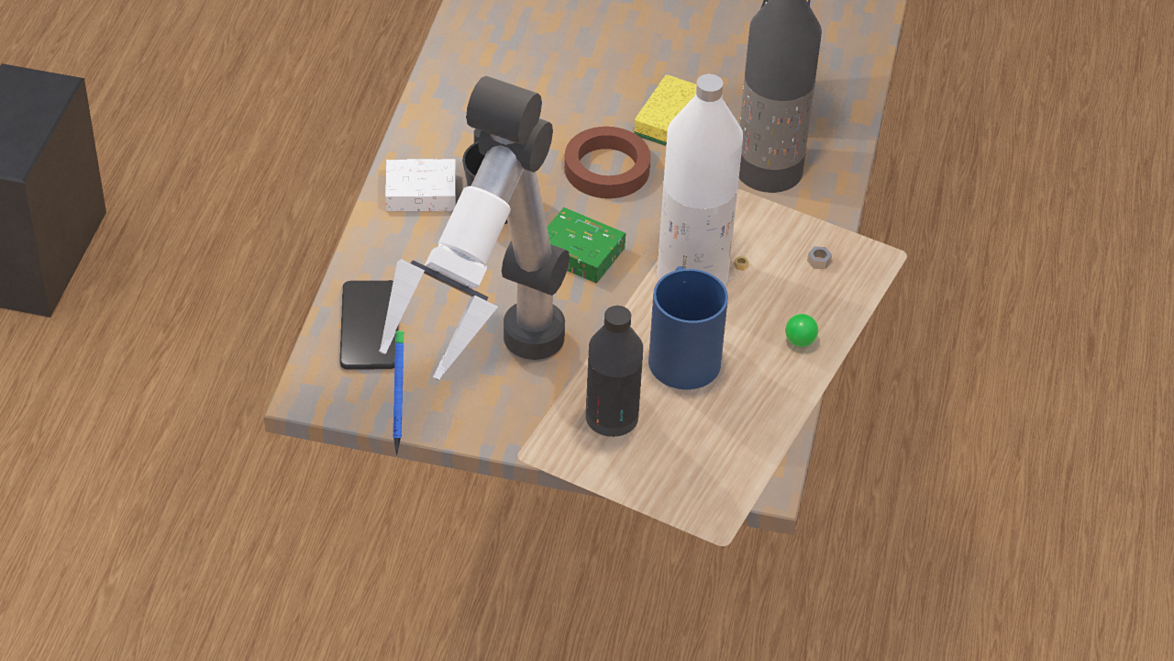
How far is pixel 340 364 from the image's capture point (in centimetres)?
278.6

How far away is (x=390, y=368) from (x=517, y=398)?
6.17 inches

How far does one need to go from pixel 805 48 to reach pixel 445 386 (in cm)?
59.6

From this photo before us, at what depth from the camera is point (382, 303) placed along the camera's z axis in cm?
285.1

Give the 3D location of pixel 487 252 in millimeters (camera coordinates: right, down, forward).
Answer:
(-104, -81, 2471)

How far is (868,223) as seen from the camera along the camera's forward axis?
4.129 metres

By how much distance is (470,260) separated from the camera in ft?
8.076

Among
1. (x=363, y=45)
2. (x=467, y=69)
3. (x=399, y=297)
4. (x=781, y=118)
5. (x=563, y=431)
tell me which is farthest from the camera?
(x=363, y=45)

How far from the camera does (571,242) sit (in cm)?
290.3

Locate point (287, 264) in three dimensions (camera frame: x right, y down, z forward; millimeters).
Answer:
(-509, -111, 4017)

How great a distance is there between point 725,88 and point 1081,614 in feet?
3.358

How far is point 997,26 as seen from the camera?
4.510 meters

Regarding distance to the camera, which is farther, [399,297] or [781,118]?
[781,118]

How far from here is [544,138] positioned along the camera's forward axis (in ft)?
8.180

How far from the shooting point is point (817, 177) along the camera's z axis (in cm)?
303.8

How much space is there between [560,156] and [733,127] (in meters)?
0.389

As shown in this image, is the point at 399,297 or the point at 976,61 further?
the point at 976,61
